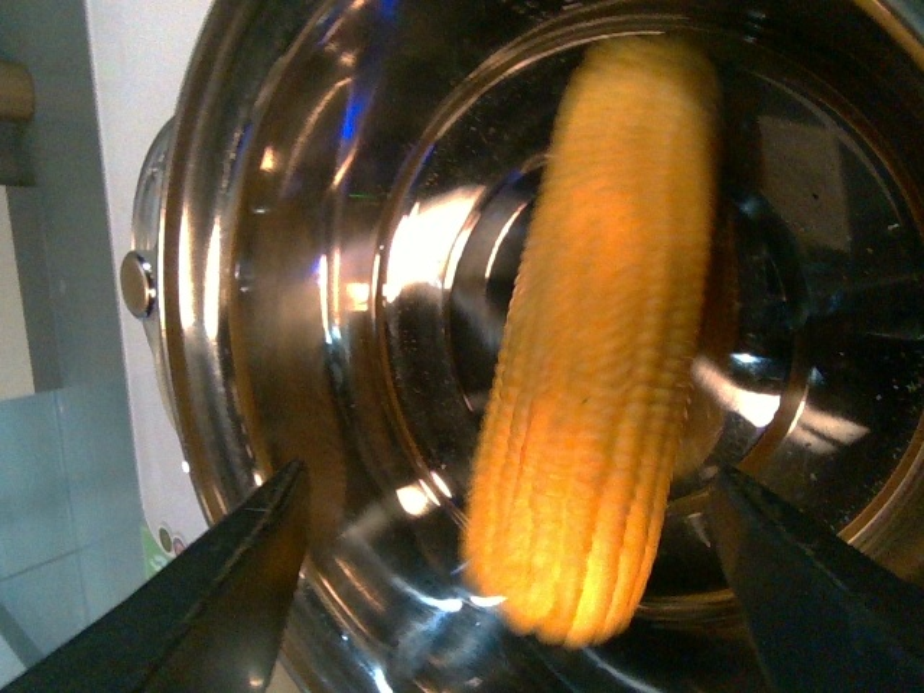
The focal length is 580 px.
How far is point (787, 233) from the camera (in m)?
0.155
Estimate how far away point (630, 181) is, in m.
0.137
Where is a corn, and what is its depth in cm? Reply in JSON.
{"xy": [607, 348], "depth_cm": 13.7}
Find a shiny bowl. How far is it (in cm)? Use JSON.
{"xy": [290, 289], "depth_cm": 21.9}
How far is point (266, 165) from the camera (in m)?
0.192
